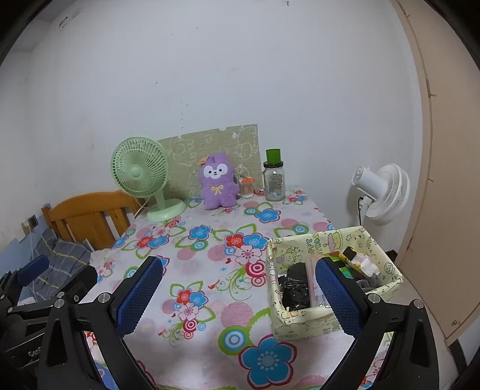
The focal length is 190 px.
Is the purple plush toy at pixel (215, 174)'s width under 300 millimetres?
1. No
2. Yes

2

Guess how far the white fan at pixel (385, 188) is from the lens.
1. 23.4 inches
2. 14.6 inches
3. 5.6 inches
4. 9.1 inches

1

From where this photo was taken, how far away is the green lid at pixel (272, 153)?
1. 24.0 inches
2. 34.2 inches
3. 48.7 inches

1

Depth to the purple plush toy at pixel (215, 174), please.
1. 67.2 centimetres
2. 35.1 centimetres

1

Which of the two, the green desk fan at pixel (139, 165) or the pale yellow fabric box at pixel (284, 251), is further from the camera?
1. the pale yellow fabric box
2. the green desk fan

2

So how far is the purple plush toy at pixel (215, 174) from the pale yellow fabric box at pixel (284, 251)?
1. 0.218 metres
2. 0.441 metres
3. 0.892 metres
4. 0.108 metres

2

